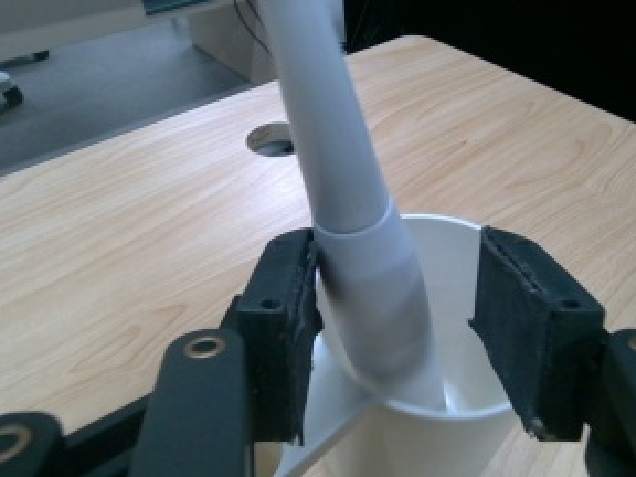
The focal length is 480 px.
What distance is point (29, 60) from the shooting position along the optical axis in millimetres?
1833

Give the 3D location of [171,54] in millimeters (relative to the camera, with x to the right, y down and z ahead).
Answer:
(-561, -710, 1869)

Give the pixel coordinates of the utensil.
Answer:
[334,151]

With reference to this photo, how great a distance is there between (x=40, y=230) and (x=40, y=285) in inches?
1.99

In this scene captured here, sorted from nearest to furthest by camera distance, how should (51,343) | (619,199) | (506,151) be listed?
(51,343) < (619,199) < (506,151)

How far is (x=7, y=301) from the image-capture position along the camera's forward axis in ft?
0.89

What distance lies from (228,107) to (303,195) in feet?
0.47

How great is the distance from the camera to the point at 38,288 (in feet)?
0.91

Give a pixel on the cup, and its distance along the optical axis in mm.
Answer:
(398, 462), 142 mm

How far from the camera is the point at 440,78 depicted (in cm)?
46.3

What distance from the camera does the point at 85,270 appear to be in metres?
0.29

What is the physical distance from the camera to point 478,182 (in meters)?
0.34

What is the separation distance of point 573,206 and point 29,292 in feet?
1.12

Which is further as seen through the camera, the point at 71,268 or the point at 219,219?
the point at 219,219

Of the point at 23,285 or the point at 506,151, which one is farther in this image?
the point at 506,151

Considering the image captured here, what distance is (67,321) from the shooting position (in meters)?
0.26

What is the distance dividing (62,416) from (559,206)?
31.3cm

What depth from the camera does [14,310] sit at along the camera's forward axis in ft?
0.87

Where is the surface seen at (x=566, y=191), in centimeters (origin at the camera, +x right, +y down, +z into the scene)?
(17.8, -3.4, 33.1)
